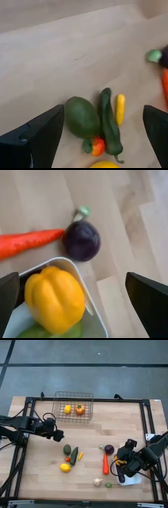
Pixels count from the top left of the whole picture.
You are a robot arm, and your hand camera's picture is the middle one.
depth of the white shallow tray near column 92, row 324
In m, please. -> 0.232
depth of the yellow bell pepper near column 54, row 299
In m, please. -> 0.174
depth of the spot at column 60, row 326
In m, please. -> 0.172
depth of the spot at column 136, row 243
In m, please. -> 0.333
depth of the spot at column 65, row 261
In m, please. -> 0.199
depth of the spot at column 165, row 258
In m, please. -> 0.354
